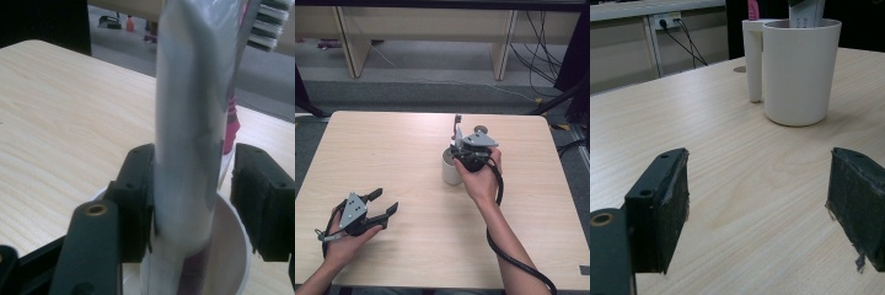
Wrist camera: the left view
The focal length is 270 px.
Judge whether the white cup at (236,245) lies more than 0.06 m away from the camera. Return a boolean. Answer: True
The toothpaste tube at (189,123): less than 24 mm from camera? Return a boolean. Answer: False
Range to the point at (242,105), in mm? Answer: 1494 mm
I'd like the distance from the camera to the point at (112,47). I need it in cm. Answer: 201.9 cm
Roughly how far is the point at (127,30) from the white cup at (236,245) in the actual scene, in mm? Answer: 2444 mm
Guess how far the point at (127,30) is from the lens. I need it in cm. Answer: 229.8 cm
